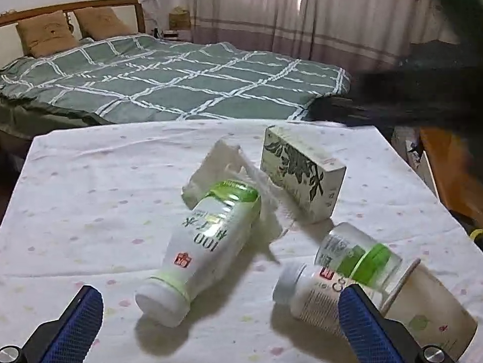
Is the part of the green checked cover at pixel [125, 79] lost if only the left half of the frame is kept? no
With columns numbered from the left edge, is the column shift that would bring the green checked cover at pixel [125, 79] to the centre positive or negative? positive
